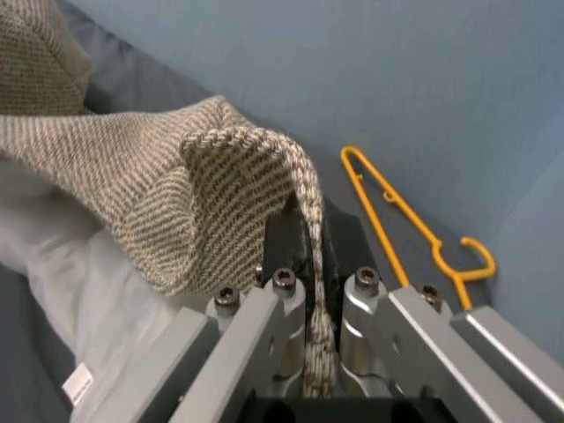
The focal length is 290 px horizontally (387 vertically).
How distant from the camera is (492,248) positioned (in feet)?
1.54

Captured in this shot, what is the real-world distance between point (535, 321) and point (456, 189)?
0.21 m

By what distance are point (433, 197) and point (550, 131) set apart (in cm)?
17.1

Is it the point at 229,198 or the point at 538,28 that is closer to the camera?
the point at 229,198

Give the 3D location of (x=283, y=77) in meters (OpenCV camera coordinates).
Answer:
(0.006, -0.196, 0.546)

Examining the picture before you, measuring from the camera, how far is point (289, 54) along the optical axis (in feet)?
1.71

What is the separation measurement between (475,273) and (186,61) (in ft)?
2.05

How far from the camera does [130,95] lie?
496mm

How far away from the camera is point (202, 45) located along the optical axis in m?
0.59

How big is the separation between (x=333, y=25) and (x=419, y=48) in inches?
5.41

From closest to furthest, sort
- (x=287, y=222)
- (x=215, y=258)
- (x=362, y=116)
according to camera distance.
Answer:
(x=287, y=222)
(x=215, y=258)
(x=362, y=116)

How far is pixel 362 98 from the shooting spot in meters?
0.50

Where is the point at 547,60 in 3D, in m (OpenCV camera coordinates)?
(0.359, -0.155, 0.381)

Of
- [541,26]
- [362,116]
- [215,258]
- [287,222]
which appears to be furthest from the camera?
[362,116]

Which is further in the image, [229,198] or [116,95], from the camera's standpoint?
[116,95]

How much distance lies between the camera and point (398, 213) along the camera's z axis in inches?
19.44

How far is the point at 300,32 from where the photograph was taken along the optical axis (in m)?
0.50

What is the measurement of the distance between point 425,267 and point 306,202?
0.38m

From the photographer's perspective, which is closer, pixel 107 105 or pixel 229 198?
pixel 229 198

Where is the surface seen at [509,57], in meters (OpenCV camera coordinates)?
(0.321, -0.164, 0.396)

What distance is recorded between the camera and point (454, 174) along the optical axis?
1.616 feet

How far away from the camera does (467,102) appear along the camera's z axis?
17.31 inches

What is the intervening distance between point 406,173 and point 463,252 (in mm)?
138
